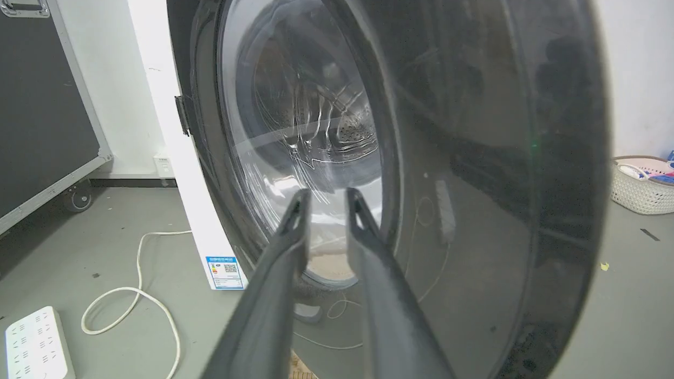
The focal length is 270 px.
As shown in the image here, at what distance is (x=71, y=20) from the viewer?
0.805m

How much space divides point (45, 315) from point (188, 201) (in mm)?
496

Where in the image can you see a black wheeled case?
[39,101]

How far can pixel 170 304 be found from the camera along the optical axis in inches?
25.85

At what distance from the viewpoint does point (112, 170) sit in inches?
43.75

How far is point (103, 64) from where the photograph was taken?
88.5cm

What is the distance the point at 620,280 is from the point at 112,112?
1776mm

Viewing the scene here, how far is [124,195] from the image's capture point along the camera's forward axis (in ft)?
3.626

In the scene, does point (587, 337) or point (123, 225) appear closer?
point (587, 337)

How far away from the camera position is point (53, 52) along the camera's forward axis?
78.4cm

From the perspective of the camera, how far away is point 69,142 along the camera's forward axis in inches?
34.60

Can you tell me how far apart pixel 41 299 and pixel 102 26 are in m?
0.864

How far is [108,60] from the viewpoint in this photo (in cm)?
88.0

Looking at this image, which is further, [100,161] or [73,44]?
[100,161]

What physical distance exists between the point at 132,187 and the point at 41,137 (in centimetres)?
41.0

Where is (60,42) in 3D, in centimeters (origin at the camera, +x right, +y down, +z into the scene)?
(-92.7, -49.3, 80.5)

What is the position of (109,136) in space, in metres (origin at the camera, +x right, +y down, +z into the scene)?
(-0.927, -0.216, 1.030)

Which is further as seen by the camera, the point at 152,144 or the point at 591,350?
the point at 152,144
